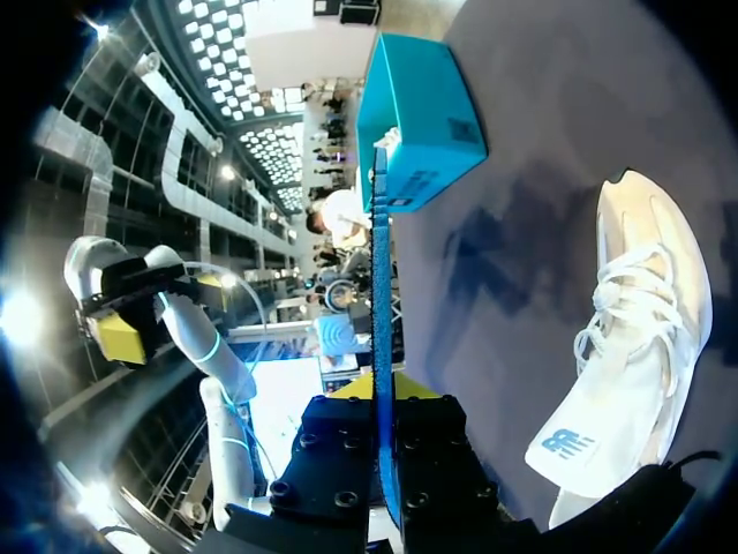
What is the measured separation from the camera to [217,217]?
5.840 m

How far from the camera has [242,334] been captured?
20.578 feet

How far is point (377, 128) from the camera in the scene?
63.7 cm

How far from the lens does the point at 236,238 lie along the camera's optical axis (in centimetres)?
678.6

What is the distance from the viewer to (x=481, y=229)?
0.369 meters

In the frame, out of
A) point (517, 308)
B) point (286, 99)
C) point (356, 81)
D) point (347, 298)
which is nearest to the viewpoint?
point (517, 308)

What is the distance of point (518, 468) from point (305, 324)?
21.253ft

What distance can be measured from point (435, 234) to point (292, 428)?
1841 mm

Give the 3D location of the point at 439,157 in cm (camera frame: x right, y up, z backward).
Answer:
(8.2, 18.9, -32.3)

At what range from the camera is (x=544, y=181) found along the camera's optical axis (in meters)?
0.222

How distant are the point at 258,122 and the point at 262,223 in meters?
3.417

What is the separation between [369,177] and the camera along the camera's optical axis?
568 millimetres

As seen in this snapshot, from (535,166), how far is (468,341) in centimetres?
33.6

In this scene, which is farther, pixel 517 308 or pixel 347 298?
pixel 347 298

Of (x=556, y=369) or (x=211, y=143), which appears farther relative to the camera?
(x=211, y=143)

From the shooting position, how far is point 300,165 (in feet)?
22.397

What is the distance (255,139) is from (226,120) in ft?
4.144

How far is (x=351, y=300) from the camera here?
3.246m

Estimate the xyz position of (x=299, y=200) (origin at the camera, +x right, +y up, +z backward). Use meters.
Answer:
(-2.794, 2.710, -7.220)

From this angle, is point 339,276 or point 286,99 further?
point 286,99

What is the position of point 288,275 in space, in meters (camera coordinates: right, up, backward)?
(-3.124, 0.272, -7.441)

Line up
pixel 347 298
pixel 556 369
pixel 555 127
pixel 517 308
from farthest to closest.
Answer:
pixel 347 298, pixel 517 308, pixel 556 369, pixel 555 127

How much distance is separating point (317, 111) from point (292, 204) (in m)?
3.167
